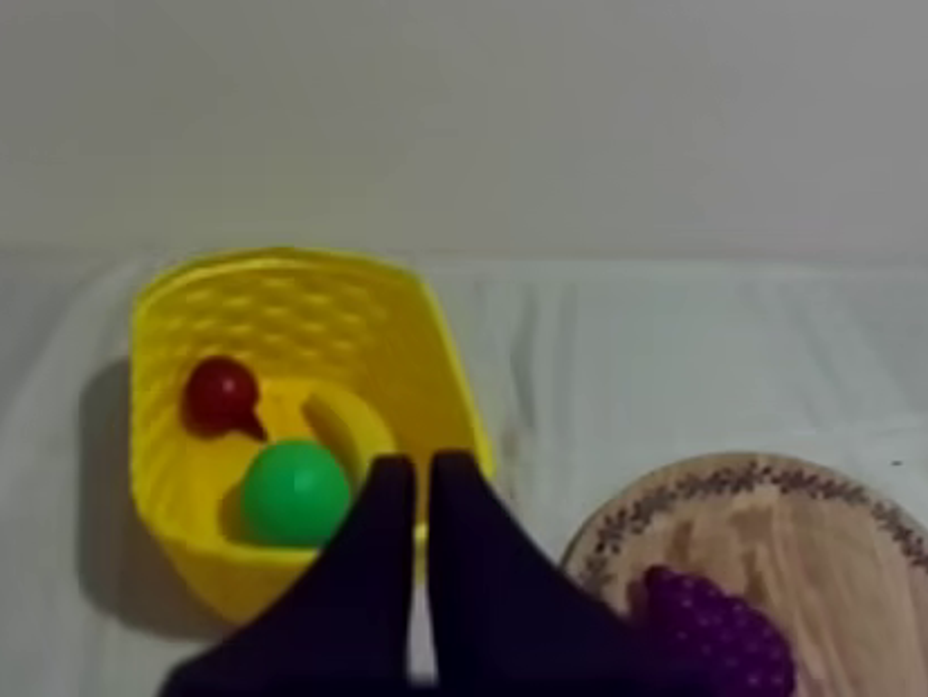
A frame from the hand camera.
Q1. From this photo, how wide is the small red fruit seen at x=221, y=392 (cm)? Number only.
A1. 4.9

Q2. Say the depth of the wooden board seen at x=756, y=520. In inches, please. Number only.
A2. 22.5

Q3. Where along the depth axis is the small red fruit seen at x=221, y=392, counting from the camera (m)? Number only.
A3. 0.568

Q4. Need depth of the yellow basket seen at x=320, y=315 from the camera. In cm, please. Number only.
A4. 60.8

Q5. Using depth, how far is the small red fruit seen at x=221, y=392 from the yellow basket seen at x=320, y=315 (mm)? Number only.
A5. 90

